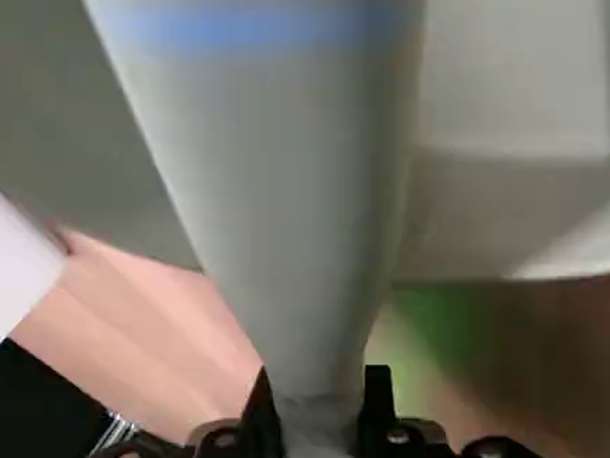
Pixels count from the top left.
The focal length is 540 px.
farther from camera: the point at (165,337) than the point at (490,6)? yep
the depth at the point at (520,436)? 288 millimetres
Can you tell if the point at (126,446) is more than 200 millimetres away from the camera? nope
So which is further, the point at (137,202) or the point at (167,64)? the point at (137,202)
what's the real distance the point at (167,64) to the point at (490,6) 82 millimetres
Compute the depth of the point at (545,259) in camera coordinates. 133 millimetres
